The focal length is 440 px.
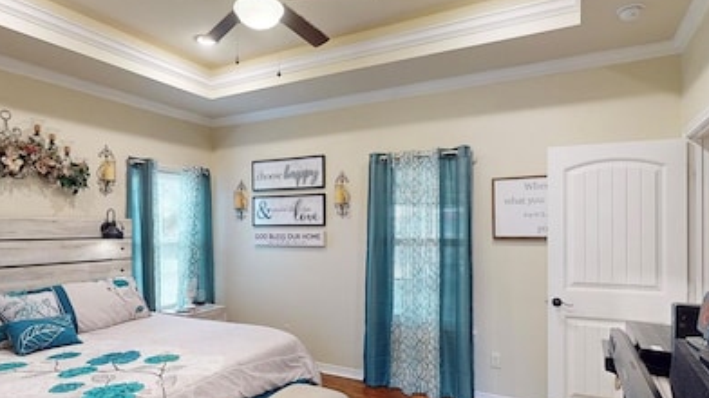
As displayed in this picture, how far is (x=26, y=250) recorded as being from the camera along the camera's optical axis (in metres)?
3.03

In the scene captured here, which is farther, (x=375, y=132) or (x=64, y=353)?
(x=375, y=132)

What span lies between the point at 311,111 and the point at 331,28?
1.04 metres

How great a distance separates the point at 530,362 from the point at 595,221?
1.15m

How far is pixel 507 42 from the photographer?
2948mm

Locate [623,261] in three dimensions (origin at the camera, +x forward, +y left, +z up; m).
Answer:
(2.83, -1.72, -0.41)

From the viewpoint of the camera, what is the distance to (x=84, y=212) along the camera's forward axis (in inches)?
139

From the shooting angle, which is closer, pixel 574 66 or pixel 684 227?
pixel 684 227

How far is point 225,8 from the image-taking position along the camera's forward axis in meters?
2.99

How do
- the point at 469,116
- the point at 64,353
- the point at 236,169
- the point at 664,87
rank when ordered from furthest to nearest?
the point at 236,169 → the point at 469,116 → the point at 664,87 → the point at 64,353

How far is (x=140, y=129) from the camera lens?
13.2 feet

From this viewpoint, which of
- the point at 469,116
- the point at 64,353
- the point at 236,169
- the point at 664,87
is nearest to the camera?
the point at 64,353

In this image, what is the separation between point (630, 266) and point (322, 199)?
97.0 inches

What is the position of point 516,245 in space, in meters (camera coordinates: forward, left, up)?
(3.34, -1.23, -0.36)

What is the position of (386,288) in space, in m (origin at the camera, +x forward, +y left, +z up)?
(3.70, -0.27, -0.78)

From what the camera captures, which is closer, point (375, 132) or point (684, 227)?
point (684, 227)

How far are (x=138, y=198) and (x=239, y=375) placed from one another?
2308mm

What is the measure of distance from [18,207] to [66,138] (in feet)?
2.12

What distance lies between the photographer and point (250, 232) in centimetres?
447

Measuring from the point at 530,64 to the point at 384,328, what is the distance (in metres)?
2.37

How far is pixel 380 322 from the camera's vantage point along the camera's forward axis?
3676mm

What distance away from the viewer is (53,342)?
2464 mm

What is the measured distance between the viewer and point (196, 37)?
3400 millimetres
